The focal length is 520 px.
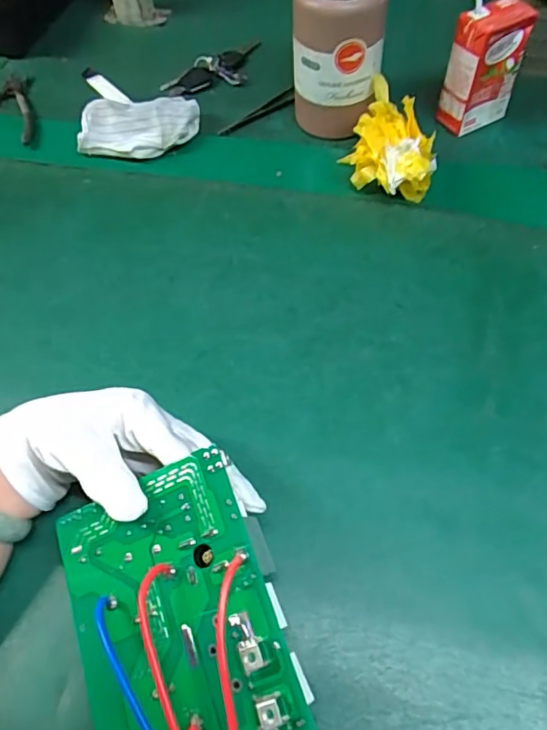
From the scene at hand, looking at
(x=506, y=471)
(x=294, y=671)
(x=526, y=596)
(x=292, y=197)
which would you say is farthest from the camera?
(x=292, y=197)

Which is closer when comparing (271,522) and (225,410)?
(271,522)

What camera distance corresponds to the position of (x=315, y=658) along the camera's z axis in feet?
1.05

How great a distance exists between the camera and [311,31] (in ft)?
1.62

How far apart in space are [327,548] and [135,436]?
0.486 feet

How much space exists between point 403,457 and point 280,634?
168 millimetres

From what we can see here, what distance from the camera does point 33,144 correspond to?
573 millimetres

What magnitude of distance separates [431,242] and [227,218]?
0.644ft

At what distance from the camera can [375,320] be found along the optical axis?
44.8 cm

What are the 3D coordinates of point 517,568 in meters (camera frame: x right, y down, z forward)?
(0.158, 0.132, 0.340)

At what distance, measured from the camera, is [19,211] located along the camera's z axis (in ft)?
1.77

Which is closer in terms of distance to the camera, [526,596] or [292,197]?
[526,596]

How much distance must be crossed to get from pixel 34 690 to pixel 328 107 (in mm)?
564

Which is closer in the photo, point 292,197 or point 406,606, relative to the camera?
point 406,606

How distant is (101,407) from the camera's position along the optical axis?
0.33 metres

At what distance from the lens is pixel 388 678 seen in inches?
12.35

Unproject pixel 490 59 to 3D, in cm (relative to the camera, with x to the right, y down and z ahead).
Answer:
(21.3, -30.0, 51.6)

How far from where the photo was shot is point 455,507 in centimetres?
36.2

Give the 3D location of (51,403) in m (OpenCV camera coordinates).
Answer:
(-0.143, 0.025, 0.338)

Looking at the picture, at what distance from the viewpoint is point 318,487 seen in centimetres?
37.3

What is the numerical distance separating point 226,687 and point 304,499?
139 mm

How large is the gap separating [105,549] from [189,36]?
0.72 m

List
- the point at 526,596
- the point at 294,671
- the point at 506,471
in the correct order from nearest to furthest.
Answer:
1. the point at 294,671
2. the point at 526,596
3. the point at 506,471
